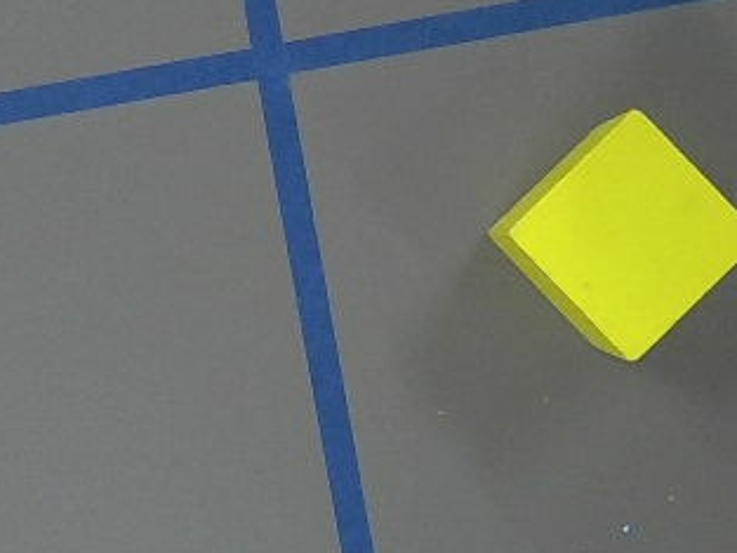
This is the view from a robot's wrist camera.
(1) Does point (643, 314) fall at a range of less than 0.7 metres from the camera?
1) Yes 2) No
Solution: 1
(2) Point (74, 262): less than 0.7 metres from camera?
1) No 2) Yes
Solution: 2
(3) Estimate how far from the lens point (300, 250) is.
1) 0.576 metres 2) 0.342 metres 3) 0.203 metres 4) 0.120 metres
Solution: 2
